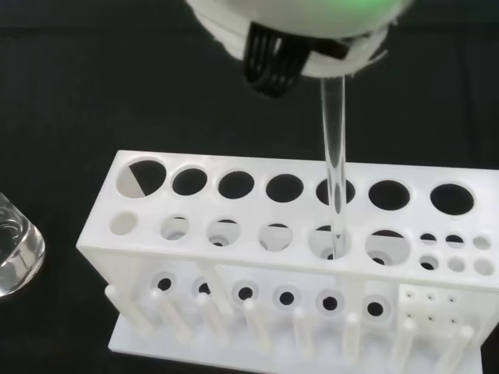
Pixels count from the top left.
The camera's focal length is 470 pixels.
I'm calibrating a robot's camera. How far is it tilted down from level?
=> approx. 53°
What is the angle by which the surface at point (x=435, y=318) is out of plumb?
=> approx. 80°
